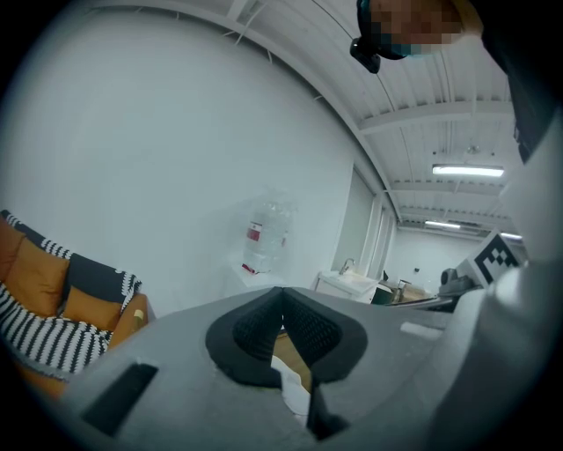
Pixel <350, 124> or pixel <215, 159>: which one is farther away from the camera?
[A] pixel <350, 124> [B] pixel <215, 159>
[A] pixel <350, 124>
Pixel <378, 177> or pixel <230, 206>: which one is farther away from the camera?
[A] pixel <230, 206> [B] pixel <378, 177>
[B] pixel <378, 177>
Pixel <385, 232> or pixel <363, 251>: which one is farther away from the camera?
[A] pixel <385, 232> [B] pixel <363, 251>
[A] pixel <385, 232>
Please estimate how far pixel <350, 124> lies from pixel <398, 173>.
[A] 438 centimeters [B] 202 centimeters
[B] 202 centimeters
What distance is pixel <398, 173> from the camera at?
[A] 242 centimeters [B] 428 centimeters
[A] 242 centimeters
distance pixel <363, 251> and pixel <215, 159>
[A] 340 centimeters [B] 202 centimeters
[A] 340 centimeters
